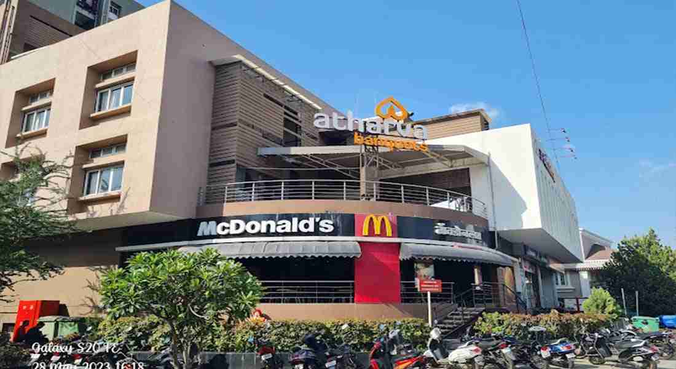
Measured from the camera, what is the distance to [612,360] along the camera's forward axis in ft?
47.0

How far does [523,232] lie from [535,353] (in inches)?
468

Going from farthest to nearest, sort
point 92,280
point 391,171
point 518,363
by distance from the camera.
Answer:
1. point 391,171
2. point 92,280
3. point 518,363

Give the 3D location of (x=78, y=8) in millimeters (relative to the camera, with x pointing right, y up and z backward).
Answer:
(-20657, 14008, -37344)

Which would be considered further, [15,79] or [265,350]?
[15,79]

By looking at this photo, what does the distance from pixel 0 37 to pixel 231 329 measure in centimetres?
2381

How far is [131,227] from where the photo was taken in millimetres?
19562

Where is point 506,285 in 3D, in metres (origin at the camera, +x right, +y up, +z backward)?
(7.86, -4.73, -21.95)

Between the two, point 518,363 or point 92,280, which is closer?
point 518,363

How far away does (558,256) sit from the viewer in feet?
113

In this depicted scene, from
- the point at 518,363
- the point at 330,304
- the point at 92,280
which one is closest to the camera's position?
the point at 518,363

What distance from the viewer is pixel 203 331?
980cm

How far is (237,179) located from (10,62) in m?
14.5

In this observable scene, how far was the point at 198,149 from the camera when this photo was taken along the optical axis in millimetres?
19656

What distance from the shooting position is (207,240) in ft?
59.2

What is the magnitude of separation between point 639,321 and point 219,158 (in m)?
21.3

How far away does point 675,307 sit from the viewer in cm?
3297

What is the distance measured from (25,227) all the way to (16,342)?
430 cm

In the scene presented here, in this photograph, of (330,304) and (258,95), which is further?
(258,95)

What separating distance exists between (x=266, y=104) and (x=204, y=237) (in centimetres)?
747

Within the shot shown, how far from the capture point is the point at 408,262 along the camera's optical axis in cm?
1997

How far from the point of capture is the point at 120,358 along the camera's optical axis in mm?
11711

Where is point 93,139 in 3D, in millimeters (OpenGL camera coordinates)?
(-10018, 1852, -19250)
